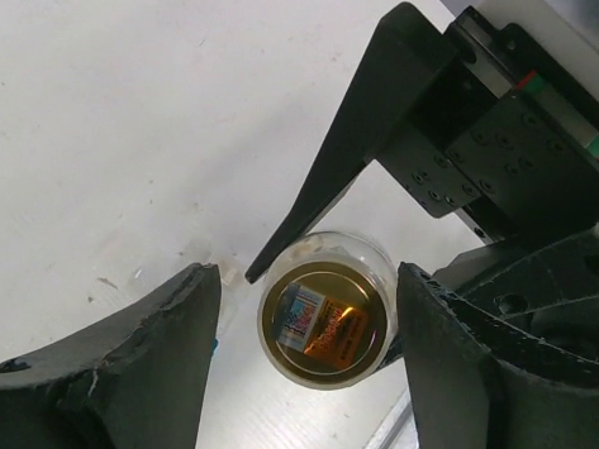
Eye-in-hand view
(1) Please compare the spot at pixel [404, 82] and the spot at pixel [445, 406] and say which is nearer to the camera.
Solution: Of the spot at pixel [404, 82] and the spot at pixel [445, 406], the lower depth value goes to the spot at pixel [445, 406].
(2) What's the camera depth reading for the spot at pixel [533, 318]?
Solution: The z-distance from the camera to the spot at pixel [533, 318] is 38.1 centimeters.
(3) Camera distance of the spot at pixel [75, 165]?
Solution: Looking through the camera, the spot at pixel [75, 165] is about 37.9 centimeters away.
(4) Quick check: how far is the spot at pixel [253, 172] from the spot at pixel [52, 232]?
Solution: Measured point to point, the spot at pixel [253, 172] and the spot at pixel [52, 232] are 16.4 centimeters apart.
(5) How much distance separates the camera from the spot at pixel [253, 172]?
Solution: The spot at pixel [253, 172] appears at a camera distance of 43.0 centimeters.
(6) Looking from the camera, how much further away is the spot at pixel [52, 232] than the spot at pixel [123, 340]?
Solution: From the camera, the spot at pixel [52, 232] is more distant than the spot at pixel [123, 340] by 27.5 centimeters.
